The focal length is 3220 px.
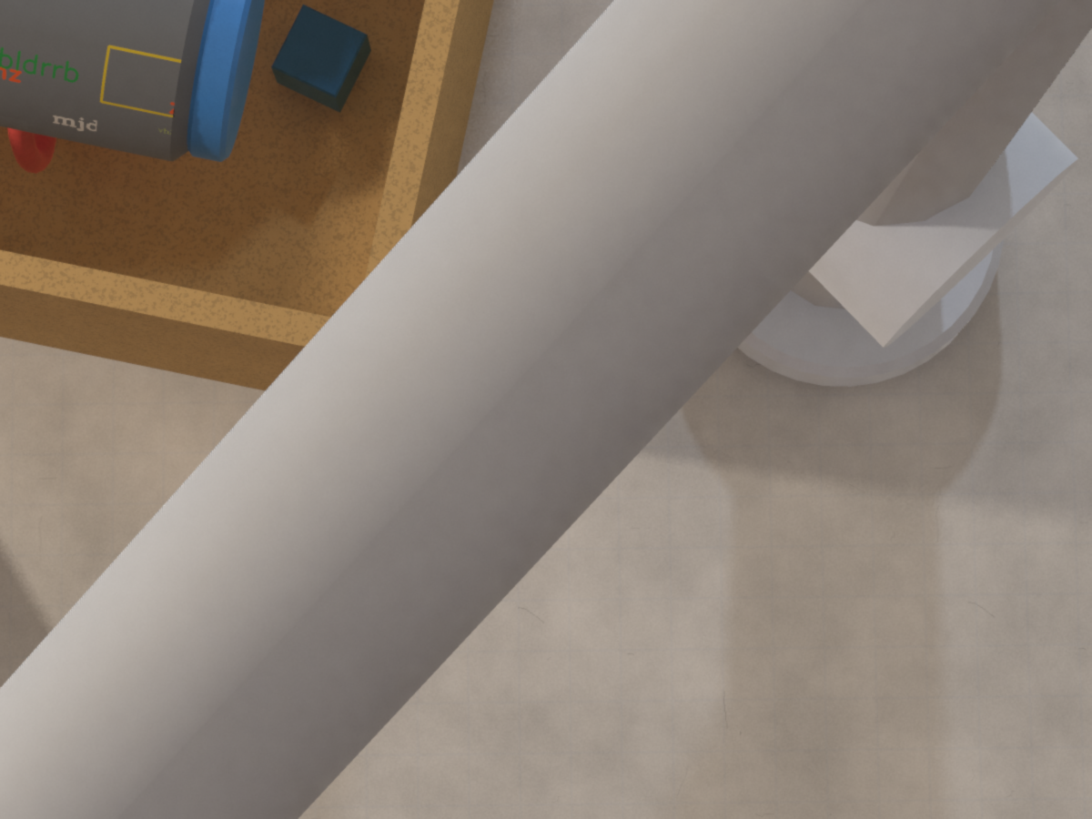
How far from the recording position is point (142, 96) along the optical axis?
3.886 feet

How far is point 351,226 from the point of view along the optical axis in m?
1.367

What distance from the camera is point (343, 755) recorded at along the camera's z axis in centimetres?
79.1

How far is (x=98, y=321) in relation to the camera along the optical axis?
1.245m

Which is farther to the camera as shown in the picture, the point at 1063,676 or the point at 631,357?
the point at 1063,676

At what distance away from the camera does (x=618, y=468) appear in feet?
2.540

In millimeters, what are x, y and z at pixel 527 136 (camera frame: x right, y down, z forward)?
(-4, -64, 750)

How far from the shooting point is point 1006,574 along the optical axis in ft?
4.427

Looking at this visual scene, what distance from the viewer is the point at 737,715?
4.404 ft

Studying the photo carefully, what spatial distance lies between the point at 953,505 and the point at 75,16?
428 millimetres

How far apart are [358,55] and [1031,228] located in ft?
0.966

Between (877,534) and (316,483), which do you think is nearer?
(316,483)

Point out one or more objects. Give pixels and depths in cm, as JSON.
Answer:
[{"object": "cube", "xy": [321, 58], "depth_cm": 134.5}]

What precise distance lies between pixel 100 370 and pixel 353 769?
200 mm

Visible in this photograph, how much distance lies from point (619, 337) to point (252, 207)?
64.6cm

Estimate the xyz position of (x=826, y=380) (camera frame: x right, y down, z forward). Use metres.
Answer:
(0.117, -0.012, 1.340)

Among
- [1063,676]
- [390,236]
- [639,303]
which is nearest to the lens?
[639,303]

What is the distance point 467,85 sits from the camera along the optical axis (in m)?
1.331
